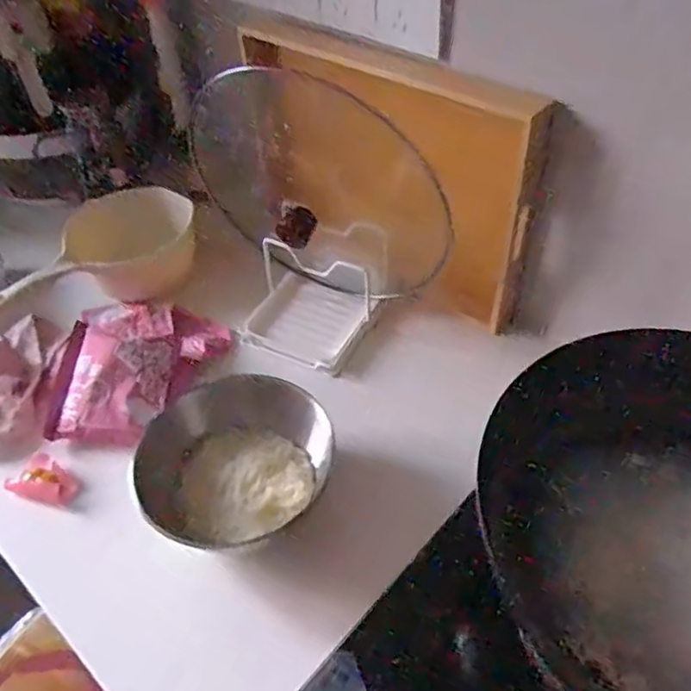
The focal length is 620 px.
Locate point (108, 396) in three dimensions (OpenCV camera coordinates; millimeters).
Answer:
(-261, 56, 685)

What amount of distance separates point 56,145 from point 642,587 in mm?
869

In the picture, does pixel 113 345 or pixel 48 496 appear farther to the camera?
pixel 113 345

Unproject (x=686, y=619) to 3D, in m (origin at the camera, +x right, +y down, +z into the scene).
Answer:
(0.250, 0.201, 0.457)

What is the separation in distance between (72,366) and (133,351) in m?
0.073

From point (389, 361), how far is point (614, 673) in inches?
15.65

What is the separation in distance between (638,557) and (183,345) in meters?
0.525

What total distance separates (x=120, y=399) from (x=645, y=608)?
542mm

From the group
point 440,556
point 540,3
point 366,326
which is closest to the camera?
point 440,556

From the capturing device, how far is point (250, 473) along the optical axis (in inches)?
24.14

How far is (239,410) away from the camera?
64.1 cm

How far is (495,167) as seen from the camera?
65.7 centimetres

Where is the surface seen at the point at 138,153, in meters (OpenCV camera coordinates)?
(-0.312, -0.289, 0.938)

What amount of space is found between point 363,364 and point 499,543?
0.291 m

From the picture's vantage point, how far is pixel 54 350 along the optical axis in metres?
0.753

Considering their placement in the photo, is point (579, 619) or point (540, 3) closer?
point (579, 619)

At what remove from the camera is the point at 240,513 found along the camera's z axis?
59.3cm

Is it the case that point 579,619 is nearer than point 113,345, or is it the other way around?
point 579,619

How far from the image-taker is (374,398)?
2.375 feet

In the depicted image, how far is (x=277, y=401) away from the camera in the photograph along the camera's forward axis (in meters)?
0.649

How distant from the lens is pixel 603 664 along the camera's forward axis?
448 mm

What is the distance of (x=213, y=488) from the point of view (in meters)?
0.607

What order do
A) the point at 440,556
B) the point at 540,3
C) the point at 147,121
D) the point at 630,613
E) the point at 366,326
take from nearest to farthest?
the point at 630,613 < the point at 440,556 < the point at 540,3 < the point at 366,326 < the point at 147,121
